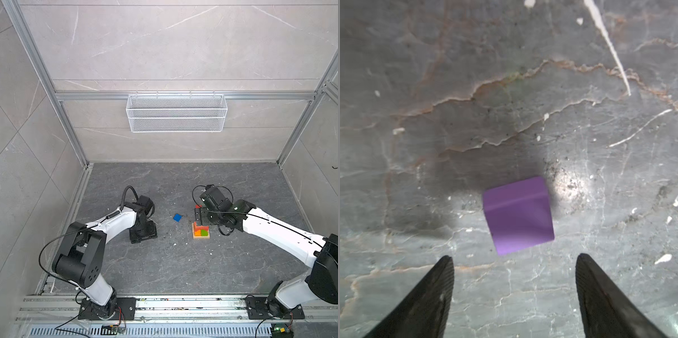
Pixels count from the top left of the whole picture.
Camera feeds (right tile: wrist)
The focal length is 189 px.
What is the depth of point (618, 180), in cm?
10.5
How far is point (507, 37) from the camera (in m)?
0.07
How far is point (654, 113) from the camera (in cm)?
9.1
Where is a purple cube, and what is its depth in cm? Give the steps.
Location: (519, 215)
Endpoints: (511, 183), (528, 247)
Apparent size = √((528 − 511)² + (247 − 183)²) = 66 px
Real size ≈ 3.1 cm
Distance = focal length × real size / apparent size = 189 × 3.1 / 66 = 8.9 cm
